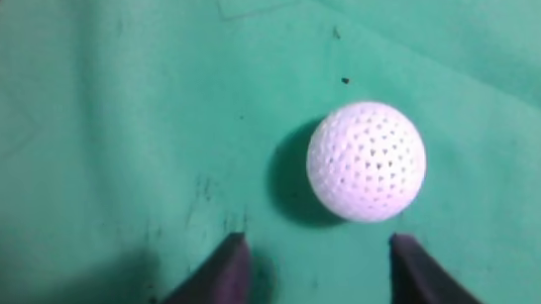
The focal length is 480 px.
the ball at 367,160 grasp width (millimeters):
39
